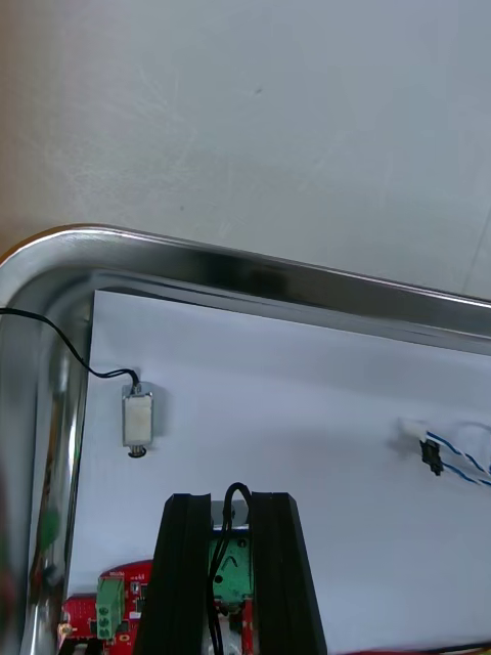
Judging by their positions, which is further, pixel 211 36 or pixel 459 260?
pixel 459 260

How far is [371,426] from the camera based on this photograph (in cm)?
16.4

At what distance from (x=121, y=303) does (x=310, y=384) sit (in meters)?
0.078

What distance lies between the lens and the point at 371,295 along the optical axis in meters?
0.120

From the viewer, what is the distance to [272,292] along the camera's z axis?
117 millimetres

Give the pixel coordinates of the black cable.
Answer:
(212, 604)

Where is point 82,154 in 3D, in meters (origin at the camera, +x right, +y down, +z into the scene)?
(-0.051, -0.055, 0.134)

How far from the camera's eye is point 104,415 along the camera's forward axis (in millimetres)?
156

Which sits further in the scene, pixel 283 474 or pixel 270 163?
pixel 283 474

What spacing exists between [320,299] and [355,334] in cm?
4.1

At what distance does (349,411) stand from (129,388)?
87 millimetres

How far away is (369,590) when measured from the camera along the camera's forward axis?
0.609ft

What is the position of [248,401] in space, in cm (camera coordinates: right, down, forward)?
(0.5, 3.3, 15.8)

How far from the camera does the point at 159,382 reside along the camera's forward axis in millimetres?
153

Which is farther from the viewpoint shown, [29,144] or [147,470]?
[147,470]

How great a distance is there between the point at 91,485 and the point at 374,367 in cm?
12.4

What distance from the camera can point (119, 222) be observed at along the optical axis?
0.140m

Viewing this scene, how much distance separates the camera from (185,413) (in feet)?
0.517
